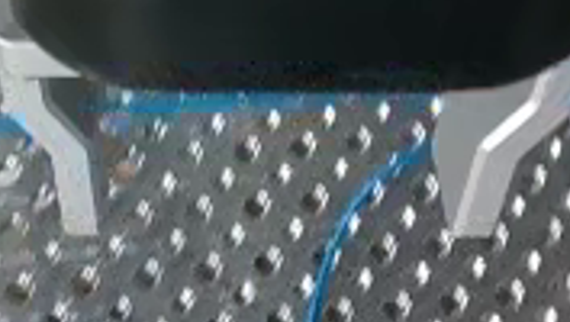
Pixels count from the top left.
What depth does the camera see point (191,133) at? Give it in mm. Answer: 328
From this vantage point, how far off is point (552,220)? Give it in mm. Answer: 348
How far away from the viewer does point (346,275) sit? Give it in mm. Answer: 323
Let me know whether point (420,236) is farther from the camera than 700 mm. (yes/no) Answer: No.
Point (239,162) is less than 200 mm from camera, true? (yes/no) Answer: No.
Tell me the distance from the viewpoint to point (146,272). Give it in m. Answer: 0.310
